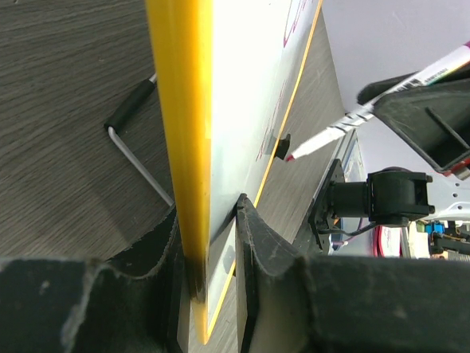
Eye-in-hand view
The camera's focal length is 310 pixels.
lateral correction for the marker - right 6.2 in
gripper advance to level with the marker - 3.8 in
